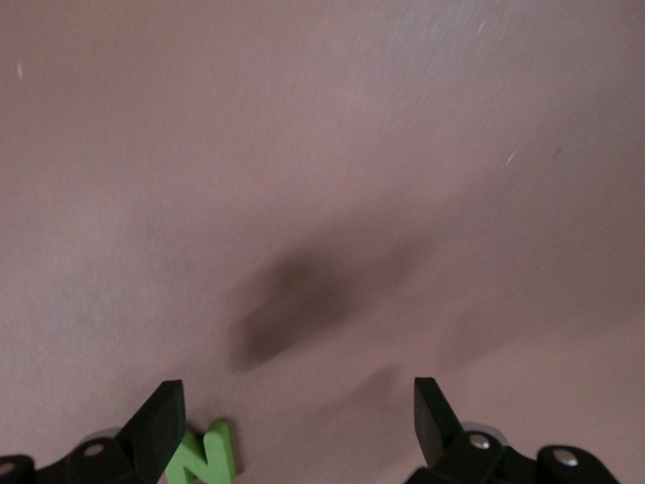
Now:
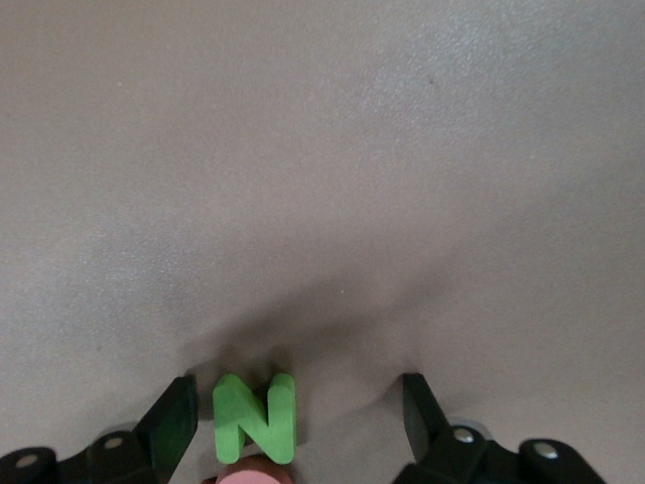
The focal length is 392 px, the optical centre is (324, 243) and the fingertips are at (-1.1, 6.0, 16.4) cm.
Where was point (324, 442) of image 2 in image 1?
[261, 470]
